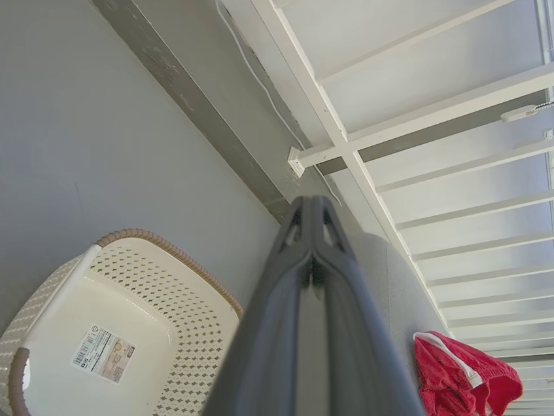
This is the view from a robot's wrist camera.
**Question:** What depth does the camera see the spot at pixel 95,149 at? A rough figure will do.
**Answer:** Its depth is about 0.53 meters.

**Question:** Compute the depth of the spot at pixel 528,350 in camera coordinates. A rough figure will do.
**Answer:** That's 1.45 meters.

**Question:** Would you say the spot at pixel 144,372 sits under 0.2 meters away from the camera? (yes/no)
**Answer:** No.

